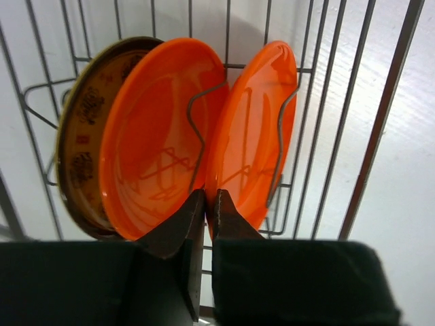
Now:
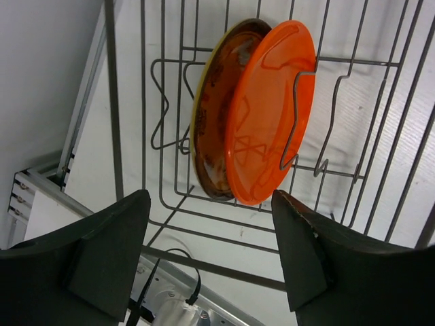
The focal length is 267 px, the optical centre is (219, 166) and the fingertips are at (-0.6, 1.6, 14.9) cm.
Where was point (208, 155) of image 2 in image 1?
[91, 195]
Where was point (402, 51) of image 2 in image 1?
[313, 56]
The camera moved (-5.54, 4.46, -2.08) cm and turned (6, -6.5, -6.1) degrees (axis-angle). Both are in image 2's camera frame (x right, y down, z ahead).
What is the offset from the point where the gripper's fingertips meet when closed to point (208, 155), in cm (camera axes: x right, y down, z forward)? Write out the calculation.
Same point in image 1: (91, 195)
Lens distortion: small
With the camera's turn undone = (91, 195) rotated by (-6, 6.5, 6.1) degrees = (121, 210)
Parallax in x = 121 − 208 = -87 px
Pixels from centre = 121 − 219 = -98 px
Depth = (focal length × move right − pixels from centre × move ahead) ÷ parallax = (267 × (-5.54) − (-98) × (-2.08)) ÷ (-87) = (-1479.18 − 203.84) ÷ (-87) = -1683.02 ÷ (-87) = 19.3 cm
Right of the camera = (x − centre x) × depth ÷ focal length = (208 − 219) × 19.3 ÷ 267 = -0.8 cm
Down from the camera = (y − centre y) × depth ÷ focal length = (155 − 166) × 19.3 ÷ 267 = -0.8 cm
From the fingertips = (right, down, depth) − fingertips = (-0.8, -0.8, 19.3) − (-0.6, 1.6, 14.9) = (-0.2, -2.4, 4.4) cm
Between the fingers? no
